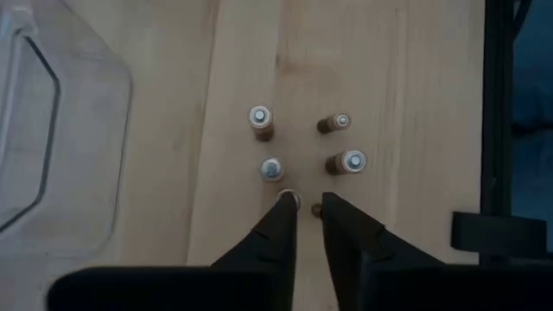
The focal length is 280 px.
Depth of the point at (350, 238) from the viewer in meters?
Answer:
0.071
what's the real distance the point at (158, 192) to the point at (327, 295)
Answer in meters.
Answer:
0.134
Tell me how far into the scene the point at (327, 295) sits, measured from the camera. Answer in meters.
Answer:
0.186
Determine whether the point at (371, 19) is located at a distance greater than 0.3 metres from the camera.
Answer:
No
How far away does the point at (359, 102) sit from the point where this was shot in meters?
Answer:
0.198
Find the depth of the point at (158, 192). Answer in meters.
Answer:
0.193
From where this photo was taken, how far away is the point at (170, 15) in meters?
Answer:
0.205
